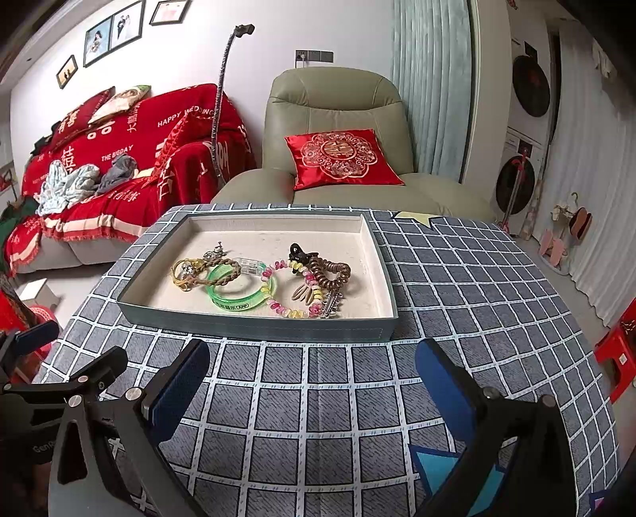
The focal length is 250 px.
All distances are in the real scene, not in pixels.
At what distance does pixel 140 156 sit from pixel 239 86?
2.648ft

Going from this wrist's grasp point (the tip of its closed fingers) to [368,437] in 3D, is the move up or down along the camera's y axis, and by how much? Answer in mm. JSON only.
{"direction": "down", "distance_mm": 87}

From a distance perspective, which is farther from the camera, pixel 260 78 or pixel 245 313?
pixel 260 78

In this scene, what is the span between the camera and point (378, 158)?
0.91 meters

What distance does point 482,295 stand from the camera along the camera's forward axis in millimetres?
268

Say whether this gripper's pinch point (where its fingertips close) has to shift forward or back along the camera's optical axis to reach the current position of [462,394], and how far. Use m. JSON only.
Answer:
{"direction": "back", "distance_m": 0.066}

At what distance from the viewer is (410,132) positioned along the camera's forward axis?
115.6 cm

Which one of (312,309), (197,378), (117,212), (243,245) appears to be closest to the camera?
(197,378)

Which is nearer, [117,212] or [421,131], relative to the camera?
[117,212]

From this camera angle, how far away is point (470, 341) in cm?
21.3

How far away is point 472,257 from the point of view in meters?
0.34

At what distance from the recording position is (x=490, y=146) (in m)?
0.88

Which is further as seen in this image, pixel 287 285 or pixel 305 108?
pixel 305 108

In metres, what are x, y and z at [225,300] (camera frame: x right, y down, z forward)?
(-0.088, 0.030, 0.239)

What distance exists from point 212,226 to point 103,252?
1.08 m

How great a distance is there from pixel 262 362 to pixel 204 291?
118mm

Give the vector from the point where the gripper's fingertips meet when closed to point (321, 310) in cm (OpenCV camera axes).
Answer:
(0.9, 0.3, 11.6)

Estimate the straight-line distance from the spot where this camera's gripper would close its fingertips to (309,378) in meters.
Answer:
0.08

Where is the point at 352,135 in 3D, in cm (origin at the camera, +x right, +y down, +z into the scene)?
(18.5, -60.9, 95.9)

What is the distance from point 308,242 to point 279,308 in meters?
0.14

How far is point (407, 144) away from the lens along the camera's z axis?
1.11m

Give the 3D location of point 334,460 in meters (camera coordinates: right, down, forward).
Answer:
(0.016, 0.134, 0.136)

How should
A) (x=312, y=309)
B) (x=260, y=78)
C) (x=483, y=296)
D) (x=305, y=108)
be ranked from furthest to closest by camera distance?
(x=260, y=78), (x=305, y=108), (x=483, y=296), (x=312, y=309)

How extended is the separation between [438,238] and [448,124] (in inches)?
35.43

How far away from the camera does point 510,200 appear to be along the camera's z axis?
1214 millimetres

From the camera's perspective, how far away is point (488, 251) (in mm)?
358

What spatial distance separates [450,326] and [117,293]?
0.42 metres
